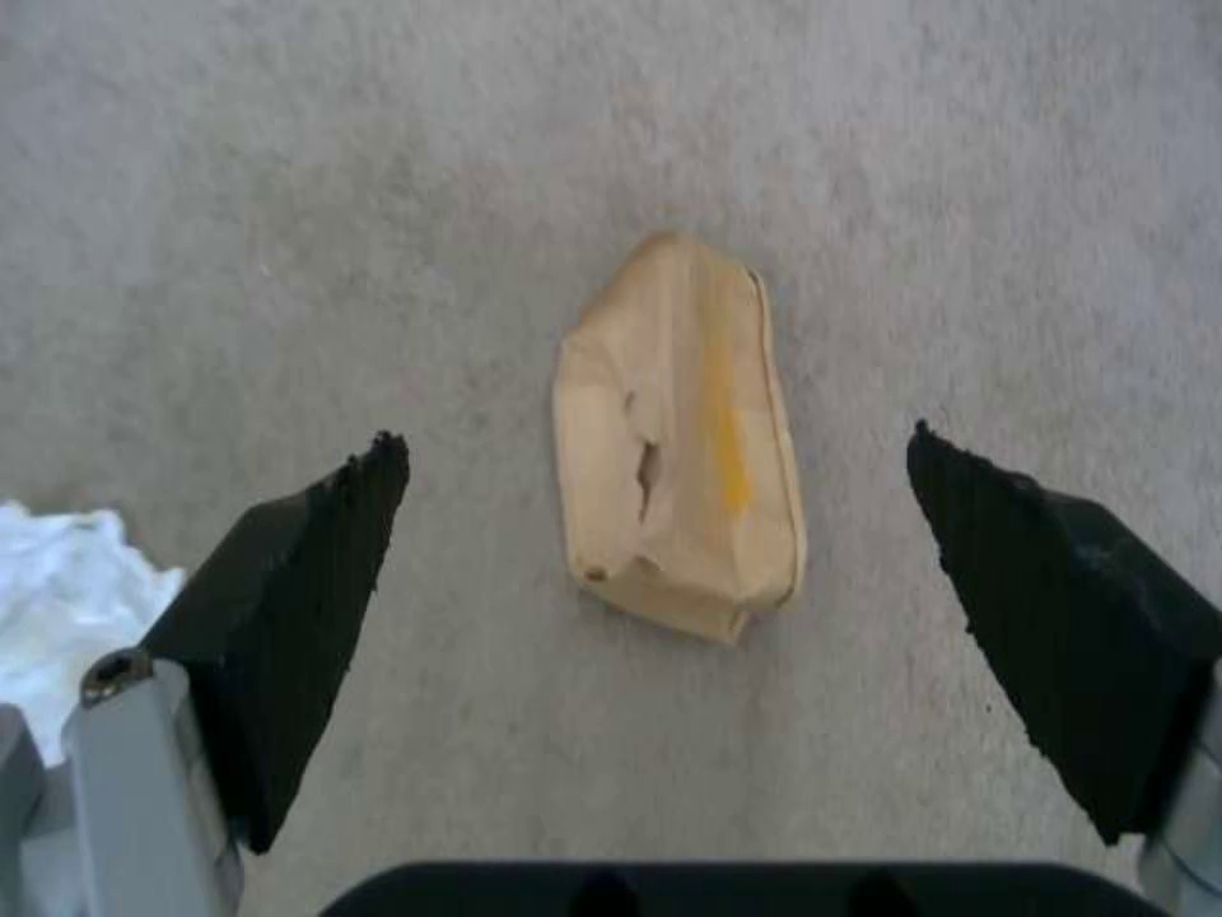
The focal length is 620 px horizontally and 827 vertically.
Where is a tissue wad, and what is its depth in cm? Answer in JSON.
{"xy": [64, 586], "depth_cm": 29.5}
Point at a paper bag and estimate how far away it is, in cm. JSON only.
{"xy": [681, 432], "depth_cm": 30.6}
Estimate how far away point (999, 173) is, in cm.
47.8
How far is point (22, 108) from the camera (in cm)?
36.0
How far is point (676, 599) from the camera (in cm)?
30.7
